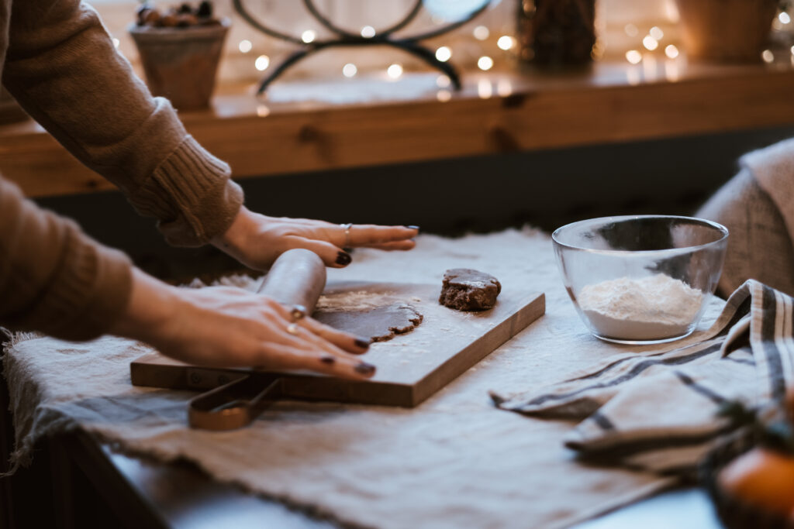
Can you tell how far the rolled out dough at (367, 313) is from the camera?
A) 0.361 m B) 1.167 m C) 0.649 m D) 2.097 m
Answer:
B)
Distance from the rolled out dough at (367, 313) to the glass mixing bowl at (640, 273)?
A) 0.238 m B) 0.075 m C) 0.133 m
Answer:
A)
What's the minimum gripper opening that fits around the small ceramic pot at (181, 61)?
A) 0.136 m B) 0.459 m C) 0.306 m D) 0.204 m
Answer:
A)
